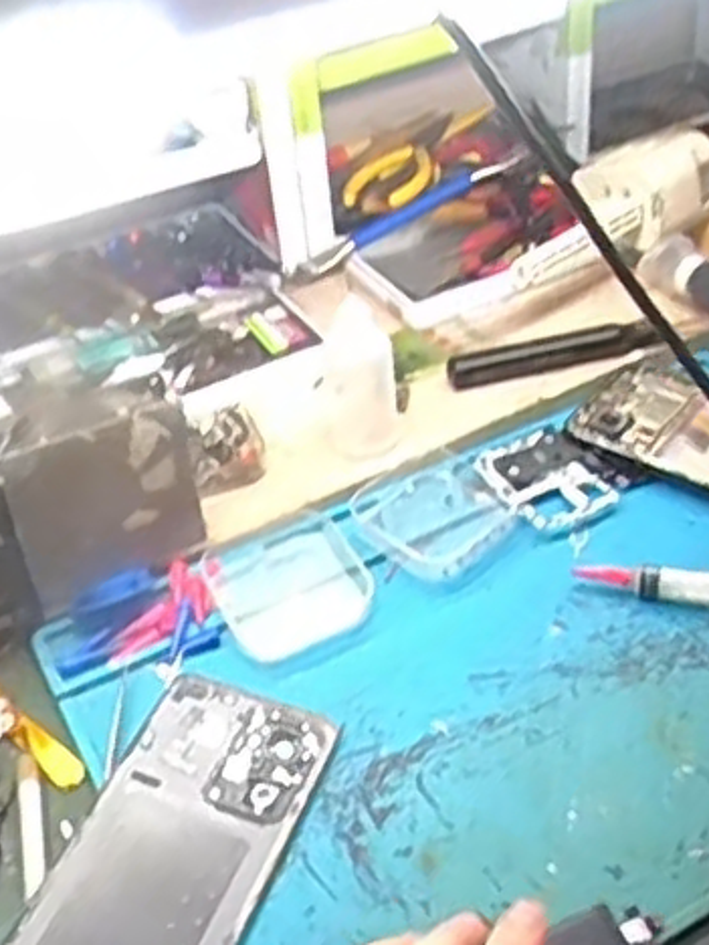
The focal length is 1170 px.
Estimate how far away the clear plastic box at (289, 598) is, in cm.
51.5
